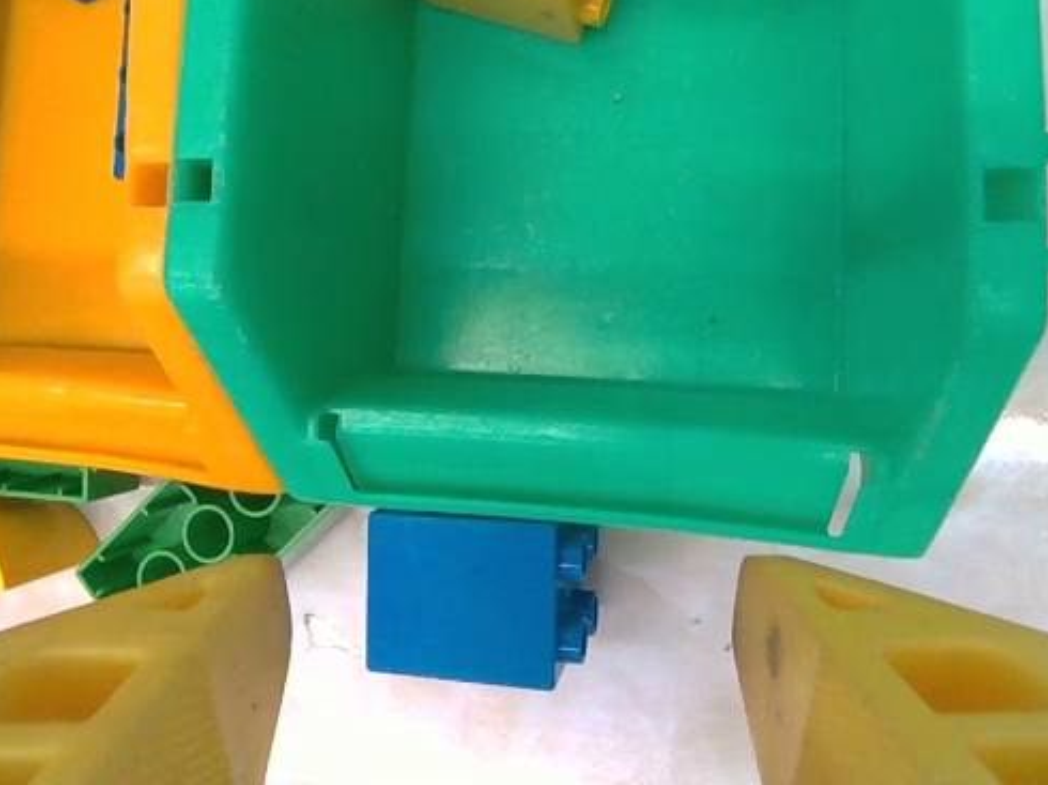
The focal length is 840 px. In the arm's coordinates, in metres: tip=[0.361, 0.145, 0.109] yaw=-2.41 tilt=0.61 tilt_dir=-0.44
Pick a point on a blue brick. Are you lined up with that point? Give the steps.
Blue brick: pixel (475, 595)
Going straight down, the gripper lands at: (600, 507)
Offset right in the image ≈ -0.025 m
Offset up in the image ≈ -0.018 m
Image right, in the arm's axes = (cos(yaw), sin(yaw)) = (cos(-2.41), sin(-2.41)) = (-0.744, -0.668)
Image up, in the arm's axes = (-sin(yaw), cos(yaw)) = (0.668, -0.744)
Move = offset right * image right + offset up * image up = -0.025 * (-0.744, -0.668) + (-0.018) * (0.668, -0.744) = (0.007, 0.030) m
Target = tip + move = (0.361, 0.145) + (0.007, 0.030) = (0.368, 0.175) m
Distance to move = sqrt(0.007^2 + 0.030^2) = 0.031 m
Lined up (within 0.02 m)? 0.031 >= 0.02, so no
